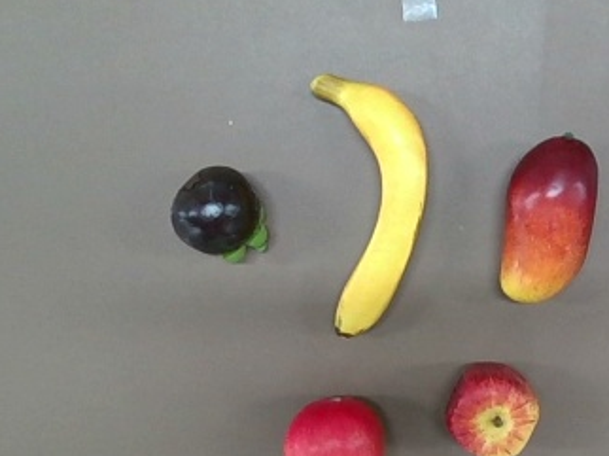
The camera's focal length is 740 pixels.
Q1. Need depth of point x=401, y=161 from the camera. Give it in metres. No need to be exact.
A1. about 0.51 metres

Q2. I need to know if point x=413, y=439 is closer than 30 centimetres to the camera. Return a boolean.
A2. false

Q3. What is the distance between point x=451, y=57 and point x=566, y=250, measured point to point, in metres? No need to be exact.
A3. about 0.16 metres

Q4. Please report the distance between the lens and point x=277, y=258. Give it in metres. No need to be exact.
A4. about 0.57 metres

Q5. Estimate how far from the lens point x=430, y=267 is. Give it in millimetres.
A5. about 554 millimetres

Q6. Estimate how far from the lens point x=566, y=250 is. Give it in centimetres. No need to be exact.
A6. about 49 centimetres

